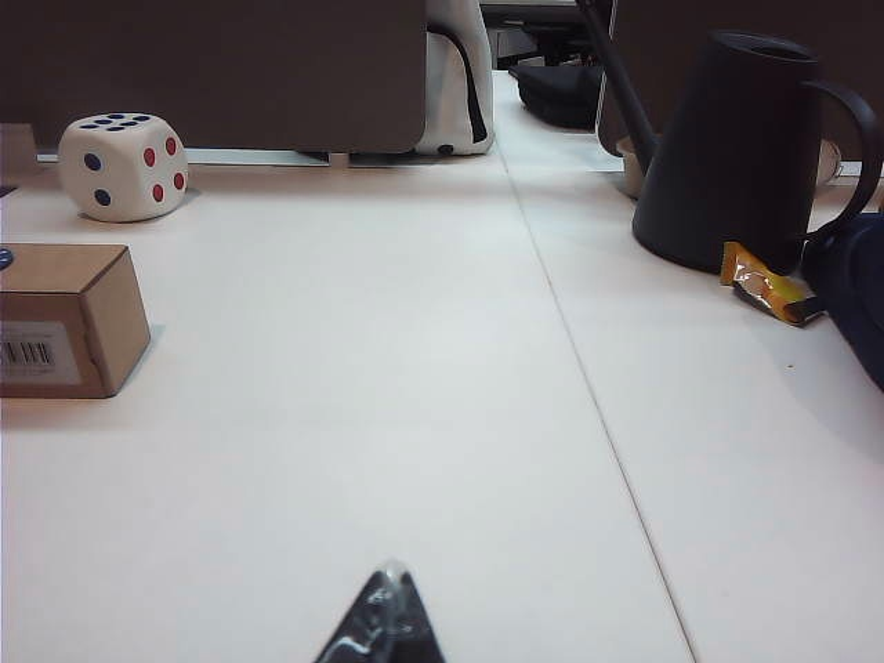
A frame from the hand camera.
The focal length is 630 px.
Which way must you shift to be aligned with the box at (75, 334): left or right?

For alignment with the box at (75, 334), the direction of travel is left.

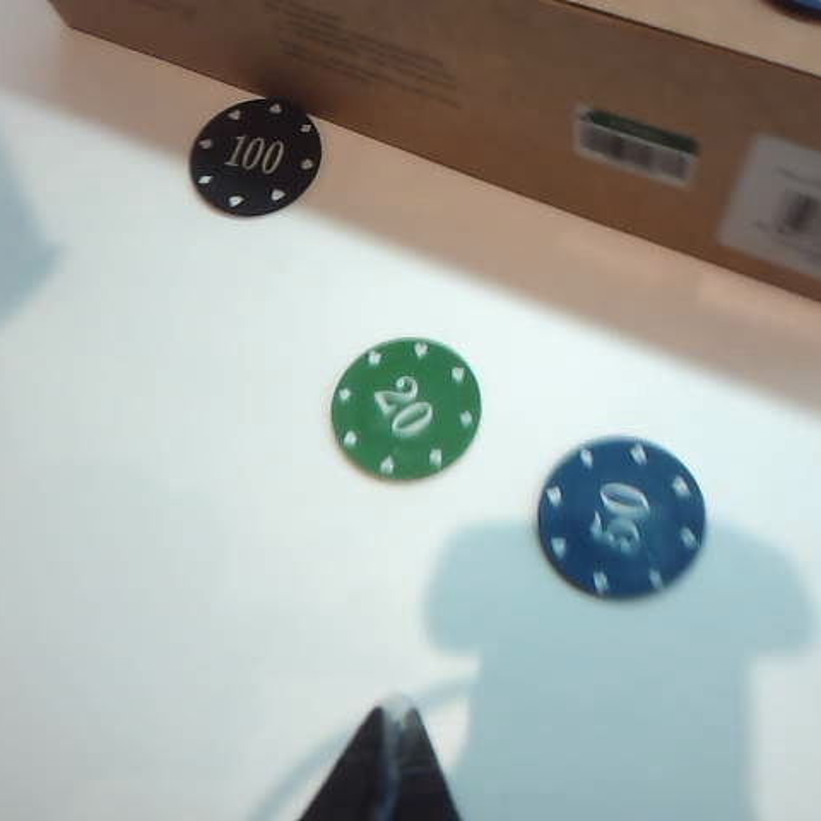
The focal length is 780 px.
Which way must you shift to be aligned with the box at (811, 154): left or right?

For alignment with the box at (811, 154), the direction of travel is right.

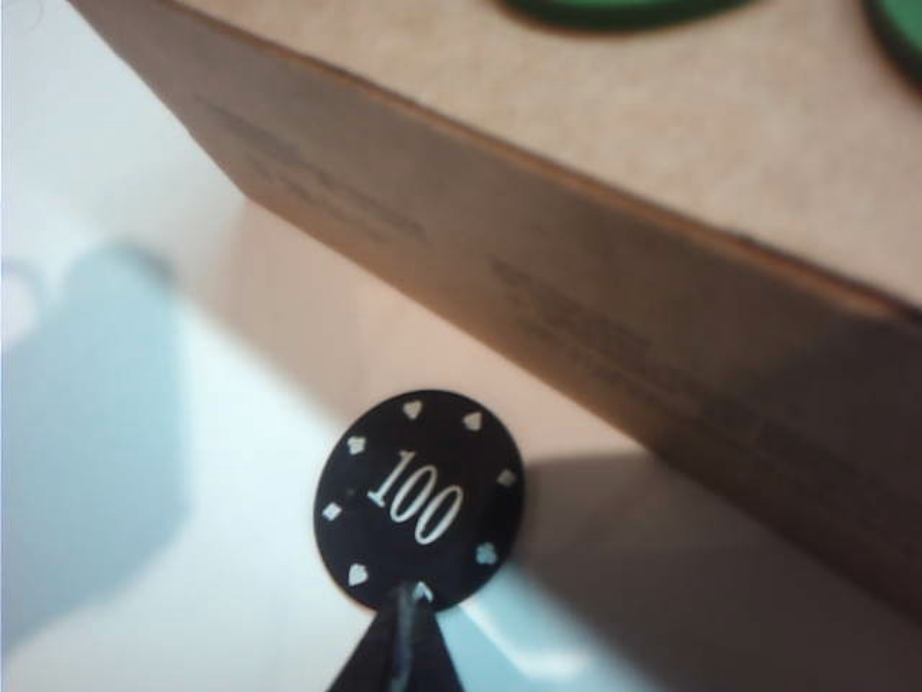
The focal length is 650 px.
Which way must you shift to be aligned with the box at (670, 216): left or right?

For alignment with the box at (670, 216), the direction of travel is right.

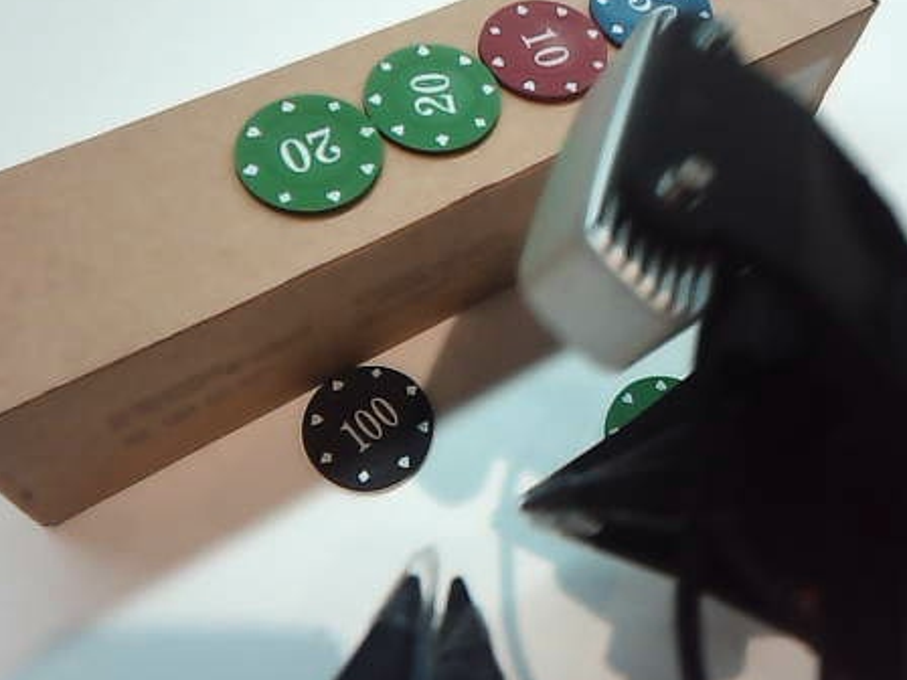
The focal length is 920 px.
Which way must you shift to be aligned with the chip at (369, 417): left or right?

For alignment with the chip at (369, 417), the direction of travel is left.

